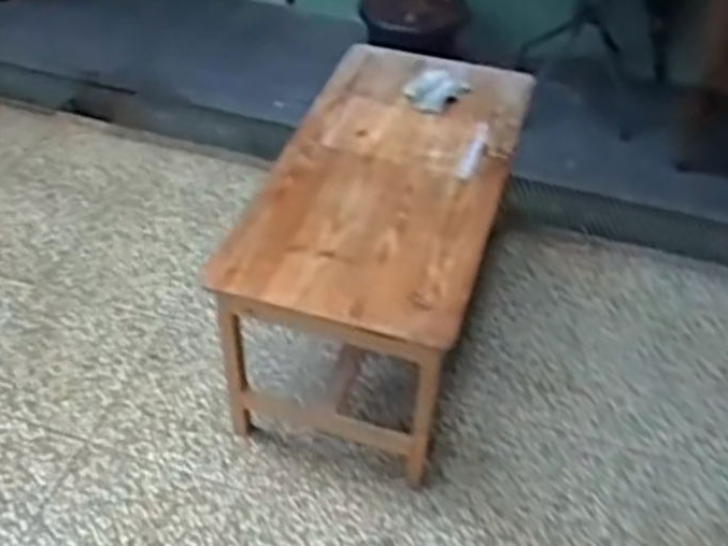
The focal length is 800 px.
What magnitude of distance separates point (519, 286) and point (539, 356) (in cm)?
23.3

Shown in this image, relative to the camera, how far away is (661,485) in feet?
5.865

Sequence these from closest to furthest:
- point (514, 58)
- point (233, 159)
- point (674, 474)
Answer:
point (674, 474)
point (233, 159)
point (514, 58)

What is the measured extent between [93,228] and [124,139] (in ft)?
1.362

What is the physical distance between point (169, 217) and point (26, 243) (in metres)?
0.405

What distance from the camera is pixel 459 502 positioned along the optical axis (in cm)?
173.9

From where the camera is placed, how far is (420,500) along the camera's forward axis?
1737 mm

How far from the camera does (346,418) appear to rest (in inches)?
72.64

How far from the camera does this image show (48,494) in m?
1.711

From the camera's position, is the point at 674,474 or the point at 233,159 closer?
the point at 674,474

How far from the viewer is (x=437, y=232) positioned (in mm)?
1611

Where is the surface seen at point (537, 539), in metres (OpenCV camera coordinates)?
(0.365, 0.561, 1.693)

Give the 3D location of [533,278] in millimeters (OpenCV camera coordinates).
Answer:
(469, 16, 2218)

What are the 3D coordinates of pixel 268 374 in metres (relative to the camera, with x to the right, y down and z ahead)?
(-0.240, 0.255, 1.997)

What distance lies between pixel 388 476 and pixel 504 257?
793 millimetres

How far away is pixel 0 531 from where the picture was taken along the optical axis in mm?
1652

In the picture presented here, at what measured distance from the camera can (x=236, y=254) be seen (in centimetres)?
157.0

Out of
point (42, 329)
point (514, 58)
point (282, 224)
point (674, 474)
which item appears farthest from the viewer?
point (514, 58)

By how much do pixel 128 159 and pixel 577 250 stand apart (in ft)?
4.617

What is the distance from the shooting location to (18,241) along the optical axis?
2.257 m

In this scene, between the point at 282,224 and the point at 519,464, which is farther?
the point at 519,464

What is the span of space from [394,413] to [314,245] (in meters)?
0.543

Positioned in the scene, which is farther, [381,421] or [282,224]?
[381,421]
